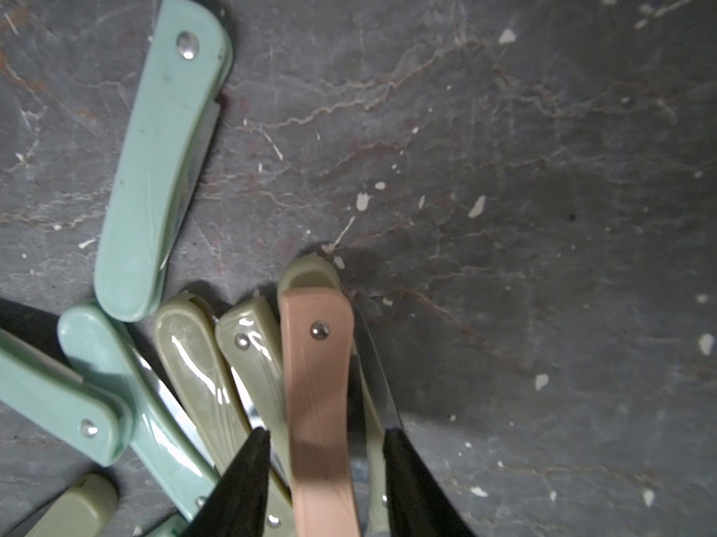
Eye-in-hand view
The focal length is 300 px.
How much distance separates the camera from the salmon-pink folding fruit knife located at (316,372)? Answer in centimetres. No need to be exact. approximately 9 cm
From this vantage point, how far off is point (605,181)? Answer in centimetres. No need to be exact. approximately 10 cm
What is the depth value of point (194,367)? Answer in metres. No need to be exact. approximately 0.10 m
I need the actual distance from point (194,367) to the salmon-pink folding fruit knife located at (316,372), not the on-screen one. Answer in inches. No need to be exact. approximately 2 in
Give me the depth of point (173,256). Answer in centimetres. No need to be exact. approximately 10 cm
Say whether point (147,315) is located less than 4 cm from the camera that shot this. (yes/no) no
